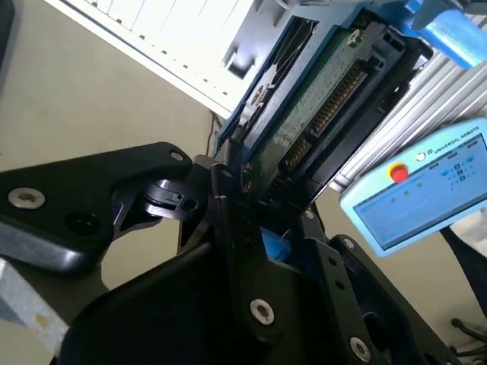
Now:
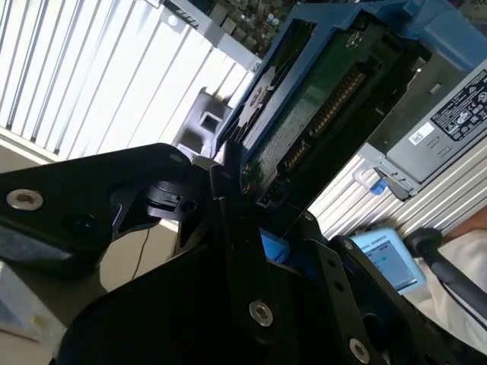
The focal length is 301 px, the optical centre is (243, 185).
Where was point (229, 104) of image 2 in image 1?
out of view
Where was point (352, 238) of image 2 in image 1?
[440, 130]
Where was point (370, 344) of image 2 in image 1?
on the gripper
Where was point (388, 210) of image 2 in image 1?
[479, 100]
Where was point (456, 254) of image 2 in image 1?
out of view
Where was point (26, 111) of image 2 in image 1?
out of view
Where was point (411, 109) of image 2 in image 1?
out of view
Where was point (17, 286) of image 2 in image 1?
on the gripper
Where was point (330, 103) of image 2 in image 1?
moved
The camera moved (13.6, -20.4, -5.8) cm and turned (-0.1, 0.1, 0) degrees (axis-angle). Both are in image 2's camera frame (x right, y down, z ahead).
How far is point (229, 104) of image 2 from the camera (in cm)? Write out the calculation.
Match in image 1: out of view, so can't triangulate
Depth ≈ 48.6 cm
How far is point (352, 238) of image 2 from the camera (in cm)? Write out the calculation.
Match in image 1: (440, 130)
Lens distortion: small
Corrected for the turn = (440, 130) rotated by (0.1, -0.1, 0) degrees = (439, 130)
Shift in y = 130 - 238 = -108 px
Pixels from centre = 130 - 185 = -55 px
Depth = (focal length × move down - pixels from centre × move ahead) / shift = (301 × (-20.4) - (-55) × (-5.8)) / (-108) = (-6140.4 - 319) / (-108) = -6459.4 / (-108) = 59.8 cm
